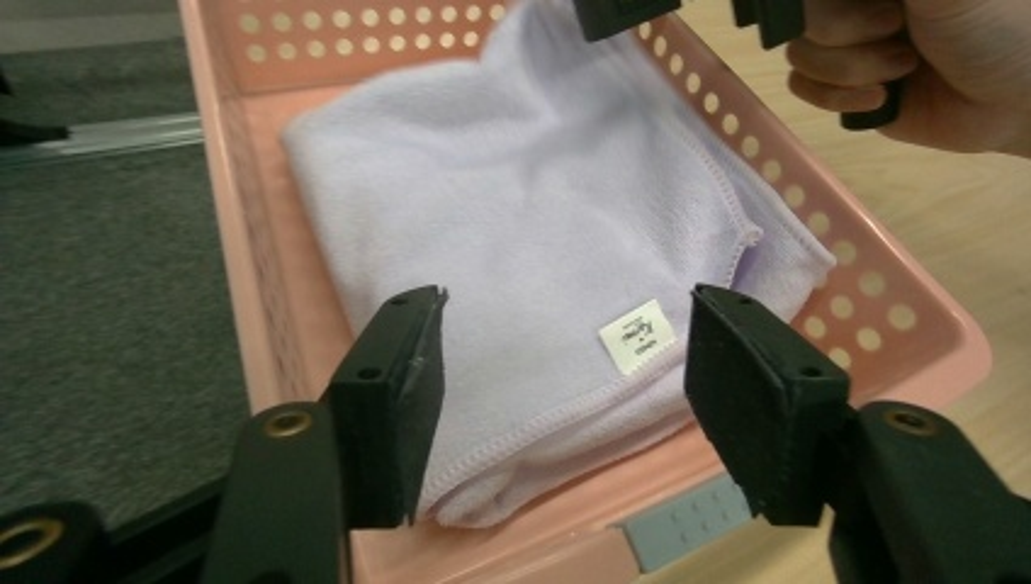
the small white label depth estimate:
8.2 inches
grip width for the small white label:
0.8 inches
